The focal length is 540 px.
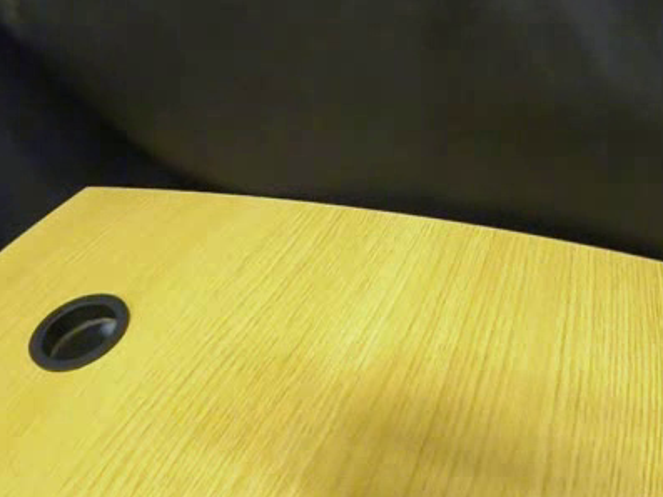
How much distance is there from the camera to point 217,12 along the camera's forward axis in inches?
10.68

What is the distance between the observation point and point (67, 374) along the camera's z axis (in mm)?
200

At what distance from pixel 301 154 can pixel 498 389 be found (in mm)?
197

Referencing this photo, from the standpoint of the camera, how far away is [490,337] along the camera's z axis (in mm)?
199

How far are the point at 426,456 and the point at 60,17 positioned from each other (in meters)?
0.38

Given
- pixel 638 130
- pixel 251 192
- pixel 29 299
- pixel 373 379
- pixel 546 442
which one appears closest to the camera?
pixel 546 442

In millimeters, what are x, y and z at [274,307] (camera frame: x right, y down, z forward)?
(-25, 28, 227)

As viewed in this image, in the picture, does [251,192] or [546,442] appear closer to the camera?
[546,442]

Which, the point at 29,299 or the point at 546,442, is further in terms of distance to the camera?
the point at 29,299

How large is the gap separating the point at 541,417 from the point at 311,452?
7.9 centimetres

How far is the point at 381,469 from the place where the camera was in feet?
0.49

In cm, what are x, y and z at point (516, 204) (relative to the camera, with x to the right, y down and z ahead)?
(9.7, -3.0, 27.2)

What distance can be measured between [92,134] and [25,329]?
0.20 m

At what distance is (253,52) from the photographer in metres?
0.28

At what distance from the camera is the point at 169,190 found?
34.9 centimetres

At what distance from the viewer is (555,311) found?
0.21 meters

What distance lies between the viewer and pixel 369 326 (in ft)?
0.69

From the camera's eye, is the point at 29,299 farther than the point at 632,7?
Yes

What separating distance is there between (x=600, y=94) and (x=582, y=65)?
1.7cm

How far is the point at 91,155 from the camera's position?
0.39m

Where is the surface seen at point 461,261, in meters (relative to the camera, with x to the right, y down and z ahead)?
(0.061, 0.006, 0.248)

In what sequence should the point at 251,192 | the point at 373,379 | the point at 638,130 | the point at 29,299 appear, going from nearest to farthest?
1. the point at 373,379
2. the point at 638,130
3. the point at 29,299
4. the point at 251,192

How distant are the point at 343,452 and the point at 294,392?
0.03 m
